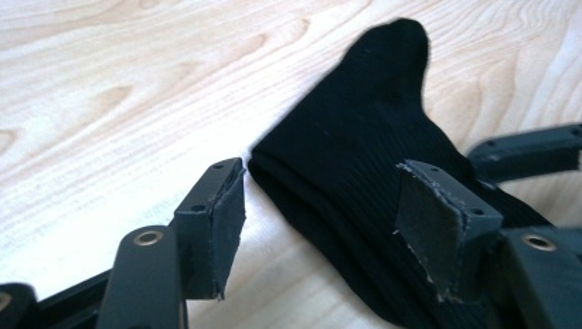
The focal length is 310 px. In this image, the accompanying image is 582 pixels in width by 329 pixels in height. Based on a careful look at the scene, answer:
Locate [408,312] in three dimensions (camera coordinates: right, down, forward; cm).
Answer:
(4.1, 5.2, 10.7)

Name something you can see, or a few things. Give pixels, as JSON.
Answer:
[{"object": "sock", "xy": [360, 136]}]

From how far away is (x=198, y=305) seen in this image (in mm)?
113

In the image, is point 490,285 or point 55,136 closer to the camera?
point 490,285

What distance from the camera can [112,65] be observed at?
158mm

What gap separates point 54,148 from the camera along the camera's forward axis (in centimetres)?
13.3

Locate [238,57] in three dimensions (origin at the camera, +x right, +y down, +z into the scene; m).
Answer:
(-0.030, -0.061, 0.175)

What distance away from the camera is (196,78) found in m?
0.163

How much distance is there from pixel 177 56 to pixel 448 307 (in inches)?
6.76

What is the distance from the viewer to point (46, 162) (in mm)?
129

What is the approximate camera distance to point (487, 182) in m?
0.134

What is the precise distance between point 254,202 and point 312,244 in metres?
0.031

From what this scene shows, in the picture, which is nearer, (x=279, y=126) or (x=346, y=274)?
(x=346, y=274)

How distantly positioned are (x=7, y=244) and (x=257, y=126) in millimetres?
108

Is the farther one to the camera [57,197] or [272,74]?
[272,74]

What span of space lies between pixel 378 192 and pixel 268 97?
0.081 metres

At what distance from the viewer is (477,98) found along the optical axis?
0.623 feet

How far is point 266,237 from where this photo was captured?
129 millimetres
